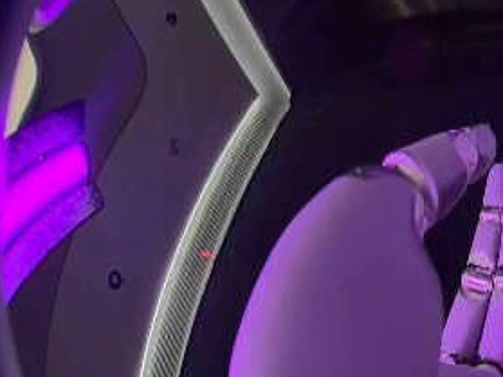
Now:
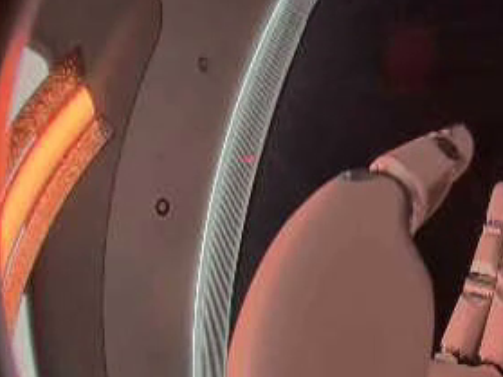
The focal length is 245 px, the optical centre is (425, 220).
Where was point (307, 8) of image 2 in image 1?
[278, 116]
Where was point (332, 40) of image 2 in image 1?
[299, 155]
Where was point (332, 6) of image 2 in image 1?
[302, 119]
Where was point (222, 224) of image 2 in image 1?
[173, 314]
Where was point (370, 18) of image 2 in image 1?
[337, 142]
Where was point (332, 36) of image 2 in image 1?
[300, 151]
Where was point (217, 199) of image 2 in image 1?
[170, 287]
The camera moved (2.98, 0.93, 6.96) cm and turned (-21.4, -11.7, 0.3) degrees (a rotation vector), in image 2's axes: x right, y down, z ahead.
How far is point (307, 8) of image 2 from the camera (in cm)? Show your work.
Match in image 1: (278, 116)
Lens distortion: too large to triangulate
Depth ≈ 131.0 cm
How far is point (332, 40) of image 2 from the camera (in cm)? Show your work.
Match in image 1: (299, 155)
Lens distortion: too large to triangulate
Depth ≈ 107.9 cm
